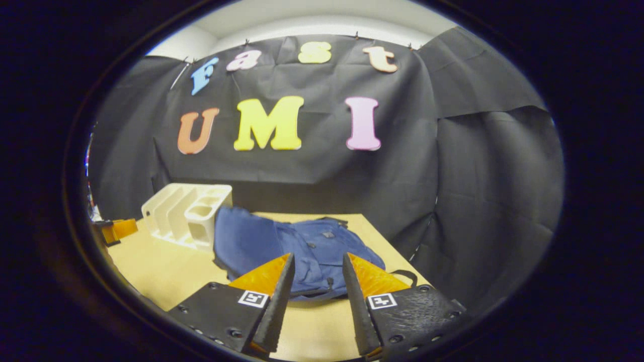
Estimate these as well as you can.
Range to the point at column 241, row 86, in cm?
~66.5cm
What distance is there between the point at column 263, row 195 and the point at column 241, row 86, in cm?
~73.7cm
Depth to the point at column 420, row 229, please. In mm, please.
~835mm
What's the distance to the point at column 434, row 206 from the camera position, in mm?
~798mm
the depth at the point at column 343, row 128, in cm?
~71.0cm
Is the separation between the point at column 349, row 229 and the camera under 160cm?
yes
